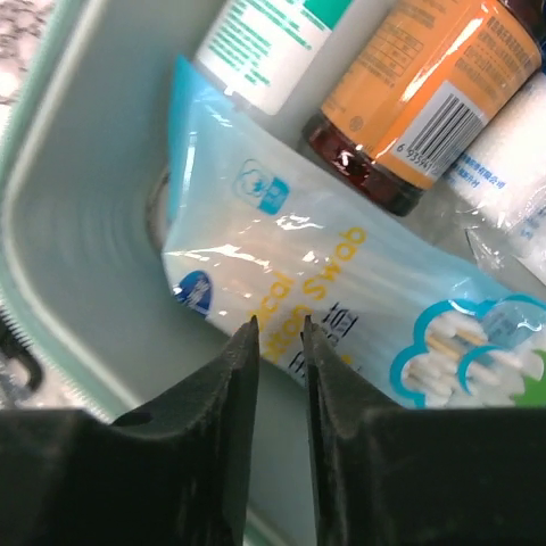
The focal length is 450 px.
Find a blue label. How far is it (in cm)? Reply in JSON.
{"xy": [193, 292], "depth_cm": 15.6}
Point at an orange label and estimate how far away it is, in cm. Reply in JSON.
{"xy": [446, 61], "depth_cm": 11.6}
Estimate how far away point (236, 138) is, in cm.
13.9
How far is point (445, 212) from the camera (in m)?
0.165
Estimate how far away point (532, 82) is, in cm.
12.8
